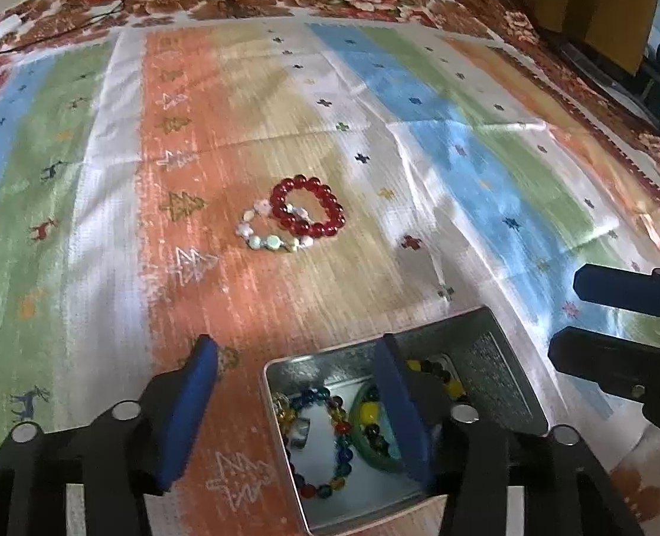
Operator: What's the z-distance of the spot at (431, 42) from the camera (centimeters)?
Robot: ~68.5 centimetres
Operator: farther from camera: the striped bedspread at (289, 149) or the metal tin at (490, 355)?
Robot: The striped bedspread
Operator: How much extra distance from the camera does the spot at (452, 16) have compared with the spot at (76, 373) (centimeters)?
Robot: ~62.2 centimetres
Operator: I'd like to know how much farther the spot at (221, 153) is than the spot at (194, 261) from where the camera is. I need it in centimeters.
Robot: ~7.9 centimetres
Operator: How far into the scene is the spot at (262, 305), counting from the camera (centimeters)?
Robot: ~26.1 centimetres
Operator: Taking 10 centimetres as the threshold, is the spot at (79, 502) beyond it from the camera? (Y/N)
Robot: Y
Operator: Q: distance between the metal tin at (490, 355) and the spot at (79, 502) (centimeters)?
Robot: ~27.2 centimetres
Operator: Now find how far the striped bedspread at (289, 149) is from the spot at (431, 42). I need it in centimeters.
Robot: ~56.9 centimetres
